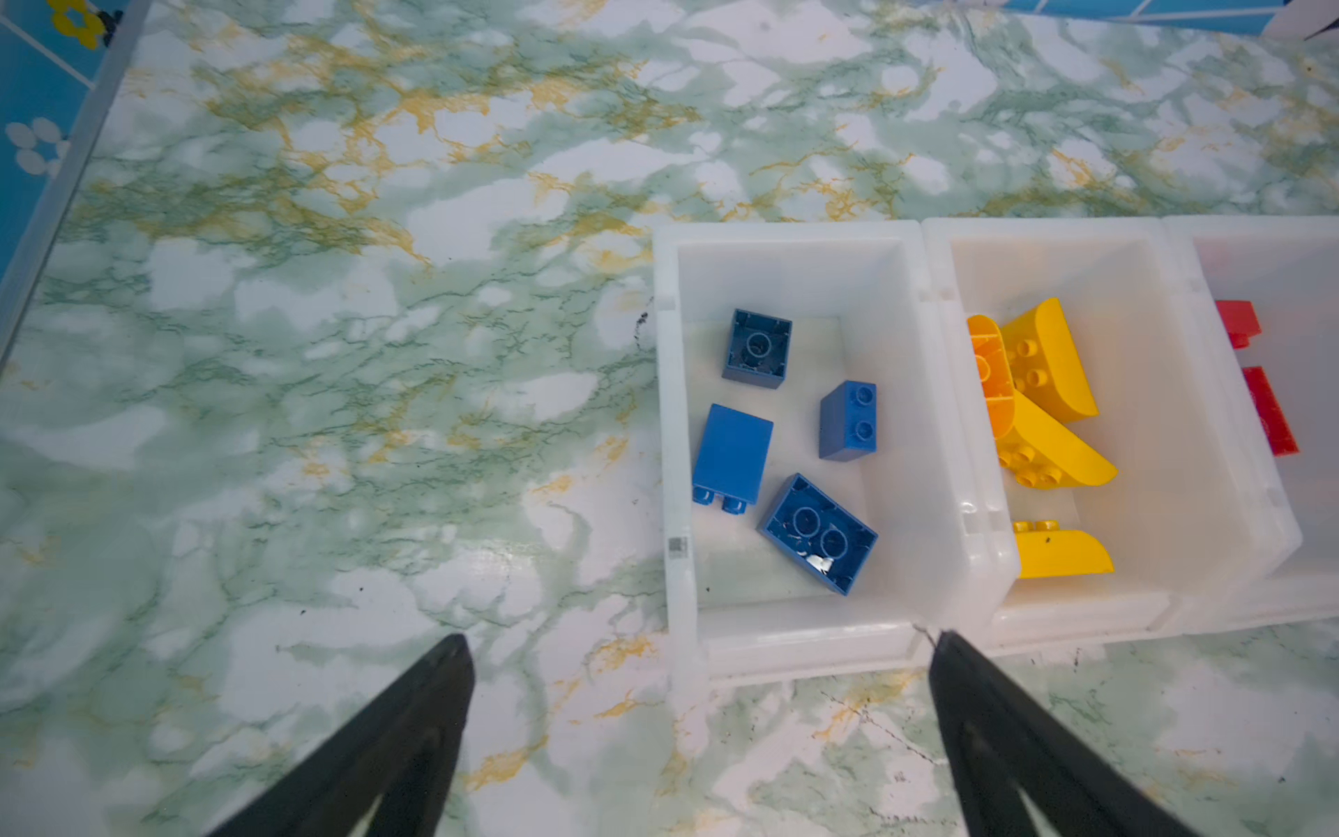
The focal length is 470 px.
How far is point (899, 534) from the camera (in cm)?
22.3
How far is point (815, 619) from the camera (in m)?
0.207
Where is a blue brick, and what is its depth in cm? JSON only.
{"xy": [848, 411], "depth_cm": 22.7}
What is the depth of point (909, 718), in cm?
23.1
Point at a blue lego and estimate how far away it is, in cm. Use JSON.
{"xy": [806, 524], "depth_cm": 23.7}
